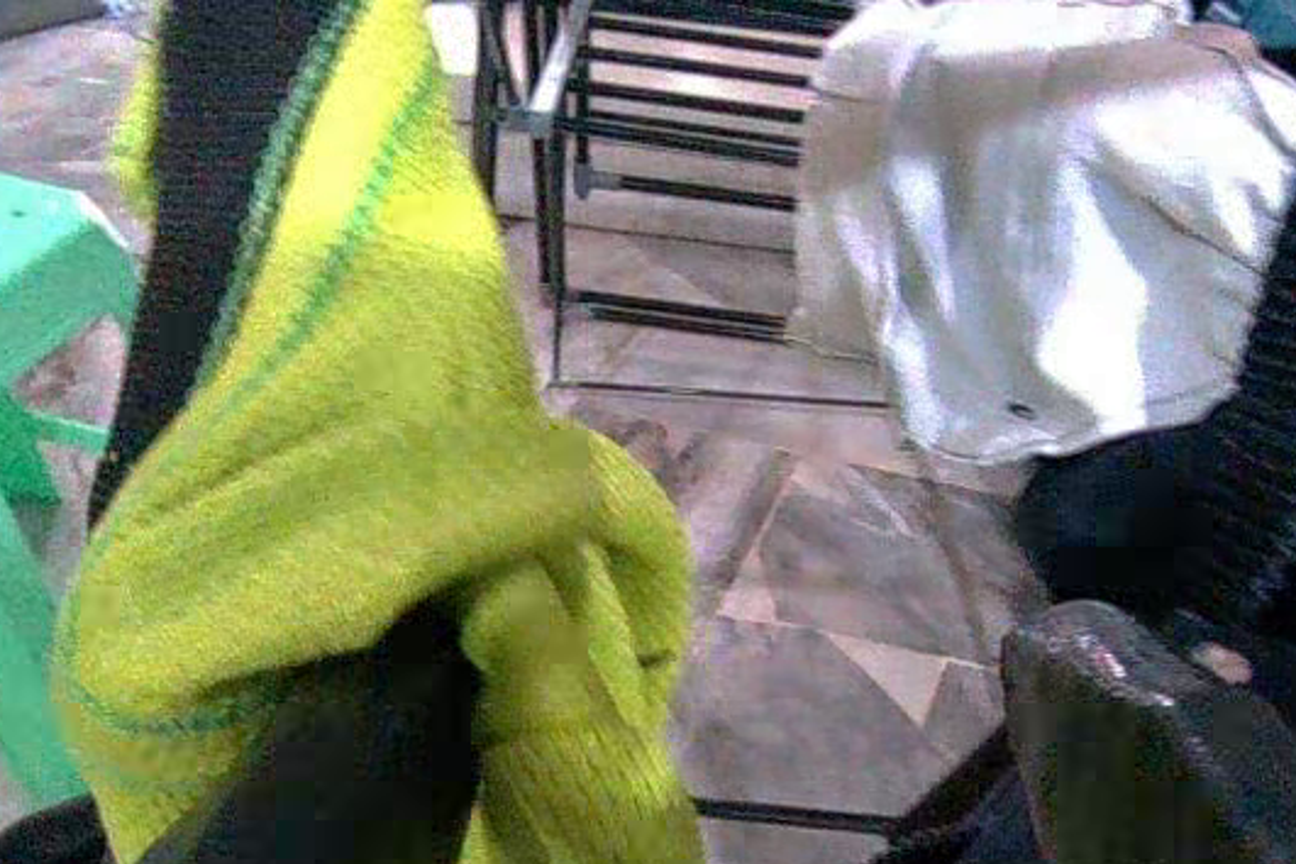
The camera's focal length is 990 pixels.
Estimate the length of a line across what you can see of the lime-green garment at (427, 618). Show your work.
Physical size ≈ 5.6 cm
Endpoints: (57, 703), (687, 560)
Size in pixels = √((687 − 57)² + (703 − 560)²) = 646 px
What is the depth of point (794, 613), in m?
0.912
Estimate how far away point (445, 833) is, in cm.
7.9
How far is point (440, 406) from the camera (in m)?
0.080
